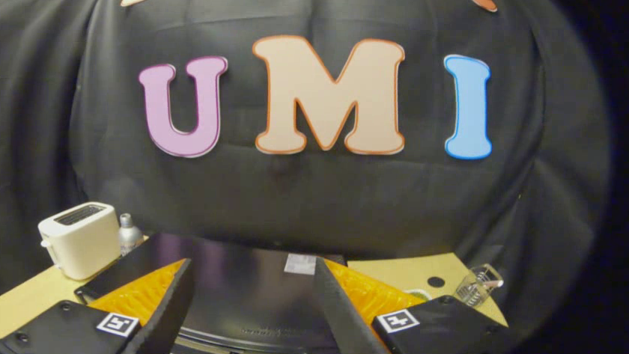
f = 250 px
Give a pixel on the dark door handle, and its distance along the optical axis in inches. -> not in frame
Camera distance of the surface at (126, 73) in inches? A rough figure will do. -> 20
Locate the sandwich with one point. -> sandwich not visible
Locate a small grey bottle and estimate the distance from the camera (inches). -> (129, 233), 15 inches
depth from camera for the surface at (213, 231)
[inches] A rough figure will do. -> 26
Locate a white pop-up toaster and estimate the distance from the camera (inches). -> (79, 239), 13 inches
